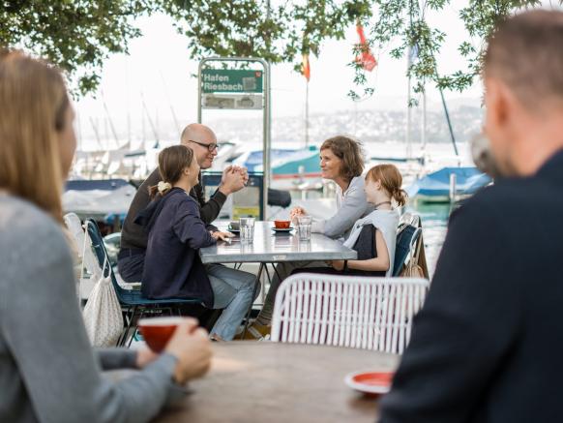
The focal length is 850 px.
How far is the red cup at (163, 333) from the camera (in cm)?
156.2
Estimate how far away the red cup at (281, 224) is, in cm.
591.4
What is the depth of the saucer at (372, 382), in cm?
171.3
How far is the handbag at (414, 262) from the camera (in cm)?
512.5
